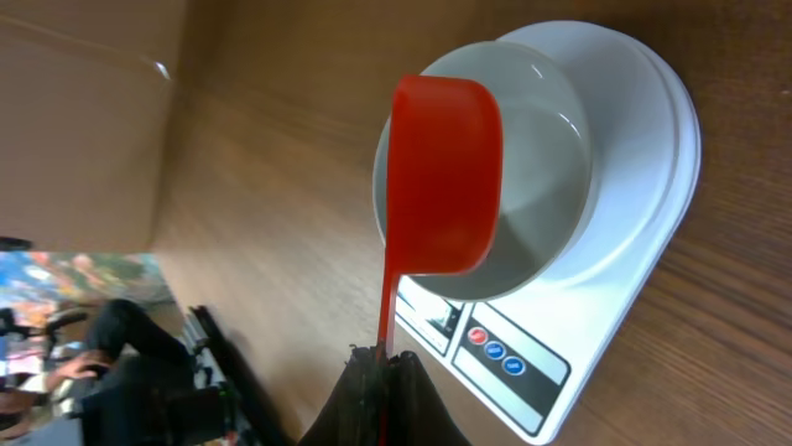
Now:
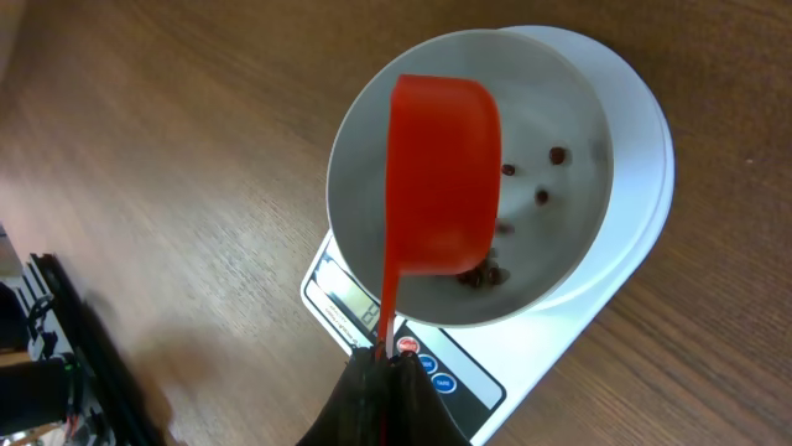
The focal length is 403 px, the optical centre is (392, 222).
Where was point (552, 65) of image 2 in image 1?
[529, 58]
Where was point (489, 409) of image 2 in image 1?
[558, 385]
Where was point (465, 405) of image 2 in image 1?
[537, 385]
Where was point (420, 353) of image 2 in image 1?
[489, 341]
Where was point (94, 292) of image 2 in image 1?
[235, 332]
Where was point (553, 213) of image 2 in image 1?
[572, 187]
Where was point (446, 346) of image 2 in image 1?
[509, 330]
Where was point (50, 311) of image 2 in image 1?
[206, 349]
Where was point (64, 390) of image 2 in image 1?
[221, 411]
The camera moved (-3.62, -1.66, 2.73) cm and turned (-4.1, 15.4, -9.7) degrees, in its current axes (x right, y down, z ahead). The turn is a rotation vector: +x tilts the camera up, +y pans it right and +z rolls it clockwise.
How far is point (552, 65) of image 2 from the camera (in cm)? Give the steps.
Match in image 1: (529, 58)
Lens distortion: small
Corrected for the turn = (529, 58) rotated by (4.1, -15.4, 9.7) degrees = (445, 51)
Parallax in x = 445 - 552 = -107 px
Pixels from centre = 445 - 392 = 53 px
Depth = (focal length * move right - pixels from centre * move ahead) / parallax = (403 * (-3.62) - 53 * 2.73) / (-107) = (-1458.86 - 144.69) / (-107) = -1603.55 / (-107) = 15.0 cm
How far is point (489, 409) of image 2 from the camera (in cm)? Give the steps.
Match in image 1: (558, 385)
Lens distortion: small
Corrected for the turn = (558, 385) rotated by (4.1, -15.4, 9.7) degrees = (415, 358)
Parallax in x = 415 - 489 = -74 px
Pixels from centre = 415 - 392 = 23 px
Depth = (focal length * move right - pixels from centre * move ahead) / parallax = (403 * (-3.62) - 23 * 2.73) / (-74) = (-1458.86 - 62.79) / (-74) = -1521.65 / (-74) = 20.6 cm
